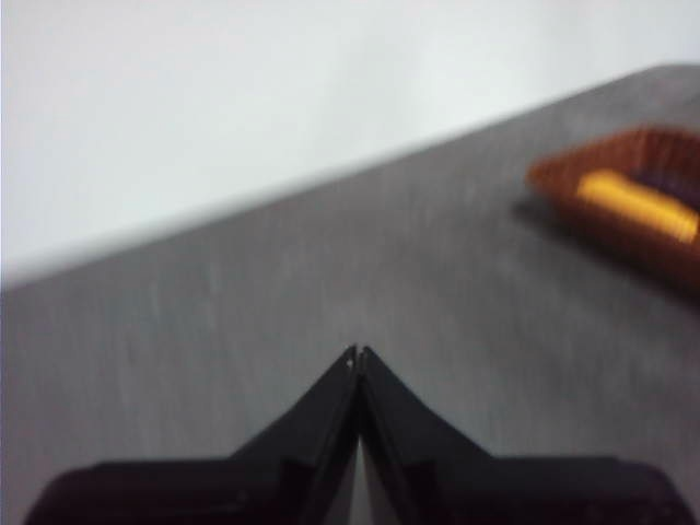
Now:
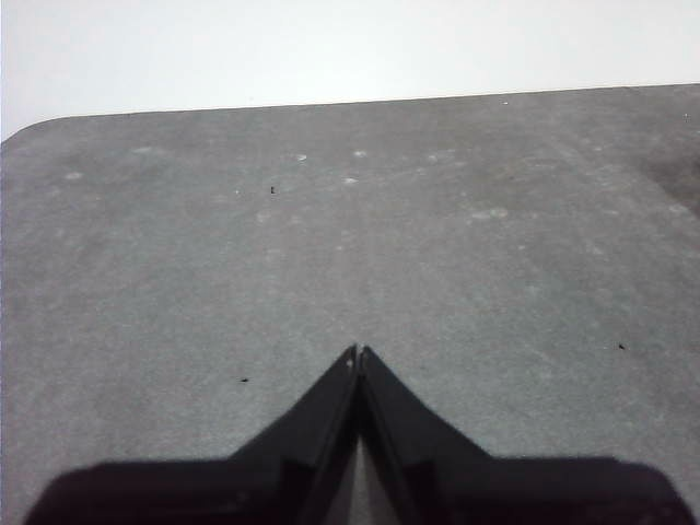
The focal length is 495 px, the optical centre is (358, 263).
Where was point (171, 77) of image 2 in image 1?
out of view
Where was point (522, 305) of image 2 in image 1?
hidden
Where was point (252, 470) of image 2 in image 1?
on the gripper
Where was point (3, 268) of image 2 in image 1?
out of view
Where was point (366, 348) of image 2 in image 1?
on the gripper
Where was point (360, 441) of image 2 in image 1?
on the gripper
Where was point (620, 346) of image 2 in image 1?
hidden
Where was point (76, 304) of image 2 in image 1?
out of view
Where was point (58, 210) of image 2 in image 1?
out of view
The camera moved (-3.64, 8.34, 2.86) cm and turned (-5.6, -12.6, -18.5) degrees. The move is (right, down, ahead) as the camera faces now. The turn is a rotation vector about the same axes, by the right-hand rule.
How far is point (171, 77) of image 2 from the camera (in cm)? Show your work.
Same point in image 1: out of view, so can't triangulate
Depth: about 67.2 cm
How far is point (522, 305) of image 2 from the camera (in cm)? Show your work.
Same point in image 1: hidden, so can't triangulate
Depth: about 32.5 cm
